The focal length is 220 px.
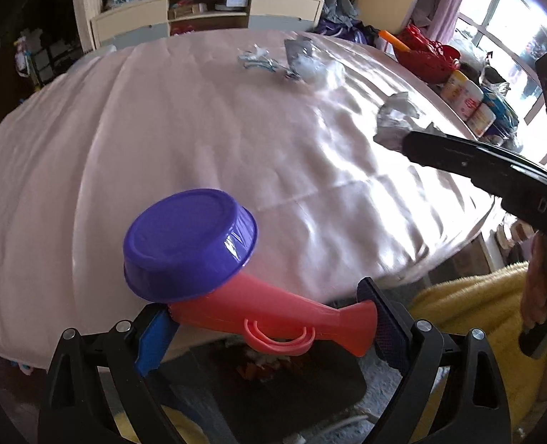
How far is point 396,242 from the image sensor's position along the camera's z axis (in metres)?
0.15

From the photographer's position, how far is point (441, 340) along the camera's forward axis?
0.05 metres

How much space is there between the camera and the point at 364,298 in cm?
10.1

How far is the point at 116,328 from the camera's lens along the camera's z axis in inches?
2.51

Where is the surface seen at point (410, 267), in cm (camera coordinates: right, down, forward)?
(11.0, 3.7, 14.9)

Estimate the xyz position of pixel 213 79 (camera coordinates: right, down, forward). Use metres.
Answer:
(-0.071, -0.167, 0.211)

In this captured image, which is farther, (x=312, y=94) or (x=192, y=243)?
(x=312, y=94)

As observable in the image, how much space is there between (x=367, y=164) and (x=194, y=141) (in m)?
0.15

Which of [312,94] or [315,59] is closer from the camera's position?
[315,59]

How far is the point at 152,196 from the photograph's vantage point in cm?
13.4

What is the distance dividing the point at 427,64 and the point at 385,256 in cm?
53.7

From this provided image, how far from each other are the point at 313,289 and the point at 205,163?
115mm

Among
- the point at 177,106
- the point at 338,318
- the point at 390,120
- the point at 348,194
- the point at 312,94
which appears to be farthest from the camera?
the point at 312,94

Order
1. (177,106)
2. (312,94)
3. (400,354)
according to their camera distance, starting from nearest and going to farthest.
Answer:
1. (400,354)
2. (177,106)
3. (312,94)

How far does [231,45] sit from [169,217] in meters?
0.34

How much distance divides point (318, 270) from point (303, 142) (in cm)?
10.9

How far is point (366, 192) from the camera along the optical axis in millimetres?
163

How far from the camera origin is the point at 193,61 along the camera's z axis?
9.11 inches

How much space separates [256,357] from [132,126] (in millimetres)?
441

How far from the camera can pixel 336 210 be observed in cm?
15.1

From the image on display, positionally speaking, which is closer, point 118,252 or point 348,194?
point 118,252

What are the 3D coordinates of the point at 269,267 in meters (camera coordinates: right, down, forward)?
(-0.003, 0.026, 0.127)

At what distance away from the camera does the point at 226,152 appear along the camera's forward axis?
0.527ft
